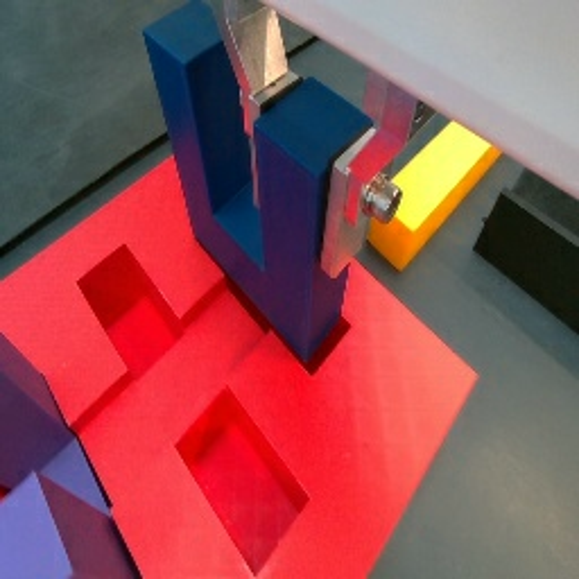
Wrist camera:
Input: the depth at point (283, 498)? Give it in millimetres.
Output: 200
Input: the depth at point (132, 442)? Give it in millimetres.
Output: 182
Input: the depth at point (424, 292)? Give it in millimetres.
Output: 277
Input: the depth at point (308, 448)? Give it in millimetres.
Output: 172
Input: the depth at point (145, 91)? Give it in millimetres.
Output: 341
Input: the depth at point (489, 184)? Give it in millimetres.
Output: 332
